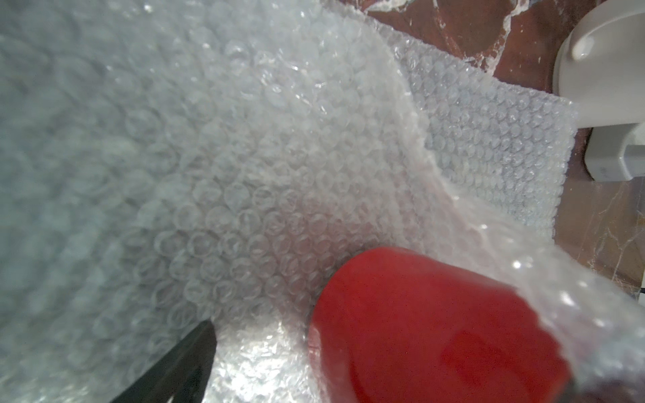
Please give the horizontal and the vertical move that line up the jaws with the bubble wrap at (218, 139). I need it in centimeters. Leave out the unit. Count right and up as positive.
[-4.2, 6.7]

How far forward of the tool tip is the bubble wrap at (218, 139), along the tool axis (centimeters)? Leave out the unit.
3.0

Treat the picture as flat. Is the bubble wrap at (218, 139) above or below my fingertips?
above

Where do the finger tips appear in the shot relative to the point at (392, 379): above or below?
above

